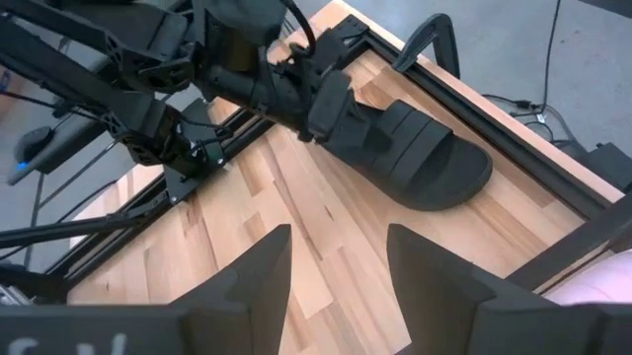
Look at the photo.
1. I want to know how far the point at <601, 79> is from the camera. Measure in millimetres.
Somewhere near 1140 mm.
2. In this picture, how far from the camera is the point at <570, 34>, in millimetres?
The camera is 1271 mm from the point at <570, 34>.
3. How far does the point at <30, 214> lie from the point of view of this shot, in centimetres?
The depth is 274.5 cm.
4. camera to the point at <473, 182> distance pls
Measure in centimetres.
The camera is 33.7 cm from the point at <473, 182>.
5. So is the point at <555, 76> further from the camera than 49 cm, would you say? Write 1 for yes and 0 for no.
1
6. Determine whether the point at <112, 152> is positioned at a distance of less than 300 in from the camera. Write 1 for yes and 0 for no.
1
